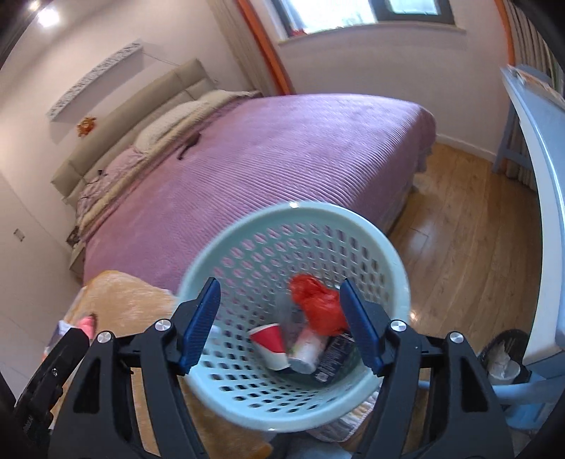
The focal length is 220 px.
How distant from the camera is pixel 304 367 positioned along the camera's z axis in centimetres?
29.5

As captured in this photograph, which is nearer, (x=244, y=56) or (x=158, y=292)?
(x=158, y=292)

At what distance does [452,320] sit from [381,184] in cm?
61.4

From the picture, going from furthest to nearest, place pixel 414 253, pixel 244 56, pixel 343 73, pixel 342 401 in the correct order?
1. pixel 244 56
2. pixel 343 73
3. pixel 414 253
4. pixel 342 401

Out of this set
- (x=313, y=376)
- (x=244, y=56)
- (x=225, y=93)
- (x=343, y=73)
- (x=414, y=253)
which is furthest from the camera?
(x=244, y=56)

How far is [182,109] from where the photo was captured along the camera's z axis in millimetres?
1469

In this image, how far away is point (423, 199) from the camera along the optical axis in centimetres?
100.4

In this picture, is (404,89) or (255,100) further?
(255,100)

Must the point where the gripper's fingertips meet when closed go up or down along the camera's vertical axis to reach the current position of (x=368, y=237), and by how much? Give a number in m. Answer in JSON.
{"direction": "up", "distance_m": 0.028}

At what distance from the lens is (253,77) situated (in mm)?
2004

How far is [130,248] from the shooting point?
29.52 inches

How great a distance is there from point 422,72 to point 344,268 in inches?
59.98

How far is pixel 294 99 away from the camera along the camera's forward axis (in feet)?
3.772

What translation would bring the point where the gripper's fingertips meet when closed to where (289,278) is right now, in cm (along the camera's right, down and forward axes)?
(1.1, 4.9, 25.1)

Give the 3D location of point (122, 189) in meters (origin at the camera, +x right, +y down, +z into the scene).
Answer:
(-1.118, -0.282, 1.212)

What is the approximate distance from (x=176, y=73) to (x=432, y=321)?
2686 millimetres

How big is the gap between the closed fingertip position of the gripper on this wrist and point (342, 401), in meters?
0.112

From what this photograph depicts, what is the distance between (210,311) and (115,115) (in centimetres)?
224.5

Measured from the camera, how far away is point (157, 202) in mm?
913

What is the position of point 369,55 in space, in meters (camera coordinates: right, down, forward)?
(0.637, -1.276, 1.119)

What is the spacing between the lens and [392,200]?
72.5 cm

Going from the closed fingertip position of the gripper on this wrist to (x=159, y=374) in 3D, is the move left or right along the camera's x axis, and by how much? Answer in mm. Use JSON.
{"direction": "left", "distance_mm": 40}

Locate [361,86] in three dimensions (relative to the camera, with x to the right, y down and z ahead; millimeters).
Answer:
(636, -1149, 1393)

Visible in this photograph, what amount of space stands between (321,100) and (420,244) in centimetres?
88.6

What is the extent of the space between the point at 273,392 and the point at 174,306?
0.182m

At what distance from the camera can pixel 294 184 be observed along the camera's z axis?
1.977 ft

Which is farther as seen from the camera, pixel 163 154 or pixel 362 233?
pixel 163 154
